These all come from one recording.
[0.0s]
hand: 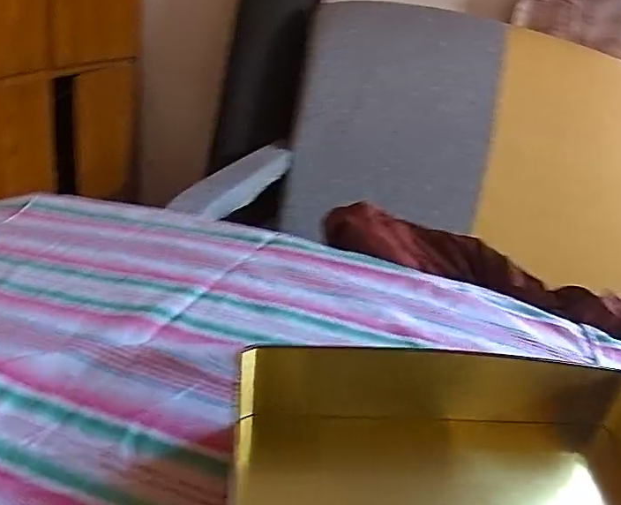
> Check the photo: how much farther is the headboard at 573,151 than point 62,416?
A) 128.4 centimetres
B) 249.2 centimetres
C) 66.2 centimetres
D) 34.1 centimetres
C) 66.2 centimetres
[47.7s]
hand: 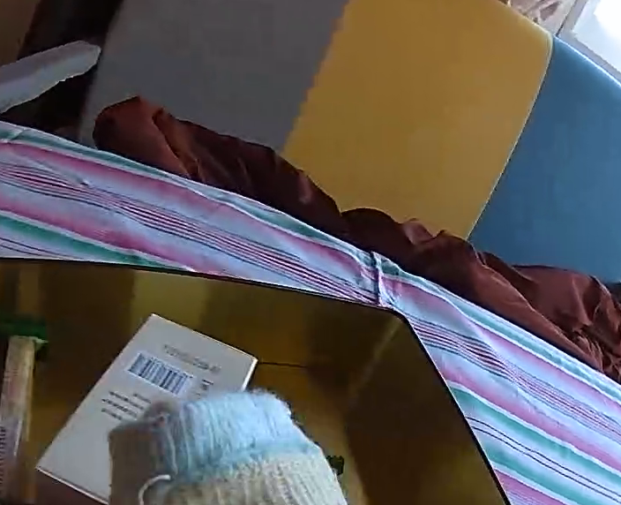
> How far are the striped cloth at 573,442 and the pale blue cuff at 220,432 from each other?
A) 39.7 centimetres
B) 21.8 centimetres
A) 39.7 centimetres
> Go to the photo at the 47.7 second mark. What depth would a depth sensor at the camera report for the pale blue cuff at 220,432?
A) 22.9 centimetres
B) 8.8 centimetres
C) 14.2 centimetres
B) 8.8 centimetres
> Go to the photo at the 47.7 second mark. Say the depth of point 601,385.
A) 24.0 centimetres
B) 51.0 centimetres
B) 51.0 centimetres
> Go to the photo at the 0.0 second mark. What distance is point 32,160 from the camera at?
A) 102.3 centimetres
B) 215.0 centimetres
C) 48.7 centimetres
A) 102.3 centimetres
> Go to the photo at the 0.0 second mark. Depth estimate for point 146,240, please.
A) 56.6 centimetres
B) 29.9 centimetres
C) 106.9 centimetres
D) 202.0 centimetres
A) 56.6 centimetres
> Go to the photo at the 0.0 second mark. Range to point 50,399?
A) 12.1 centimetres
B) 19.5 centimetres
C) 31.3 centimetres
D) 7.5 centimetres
C) 31.3 centimetres
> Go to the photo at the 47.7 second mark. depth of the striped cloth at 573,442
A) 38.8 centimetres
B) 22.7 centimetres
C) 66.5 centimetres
A) 38.8 centimetres
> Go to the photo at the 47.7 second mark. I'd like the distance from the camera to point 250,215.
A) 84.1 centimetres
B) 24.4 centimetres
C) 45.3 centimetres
C) 45.3 centimetres
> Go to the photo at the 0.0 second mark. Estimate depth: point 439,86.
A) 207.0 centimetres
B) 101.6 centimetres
B) 101.6 centimetres
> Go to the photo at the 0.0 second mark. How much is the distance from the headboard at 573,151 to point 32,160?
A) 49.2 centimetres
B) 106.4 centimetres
B) 106.4 centimetres
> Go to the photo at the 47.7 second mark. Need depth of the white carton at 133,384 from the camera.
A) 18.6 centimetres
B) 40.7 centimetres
A) 18.6 centimetres
